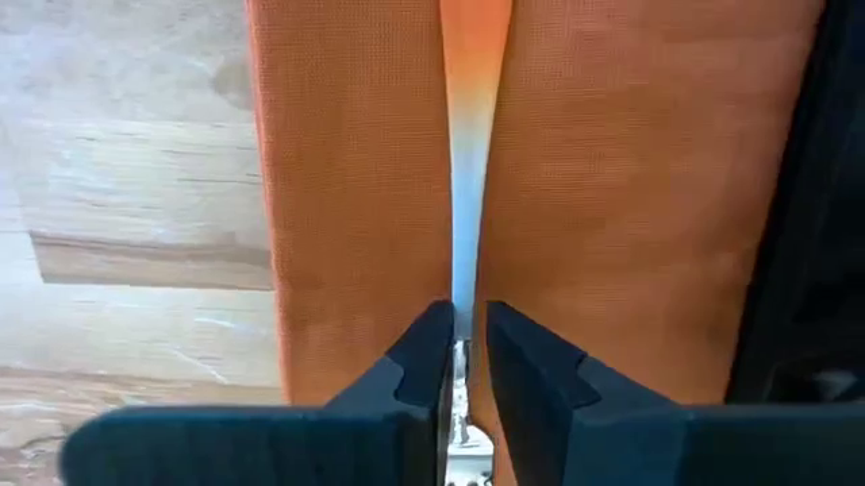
fingertip move to the orange handle at pixel (473, 81): left by 0 cm; up by 6 cm; forward by 0 cm
lateral and vertical TCP move to the napkin at pixel (366, 203): left by 3 cm; up by 3 cm
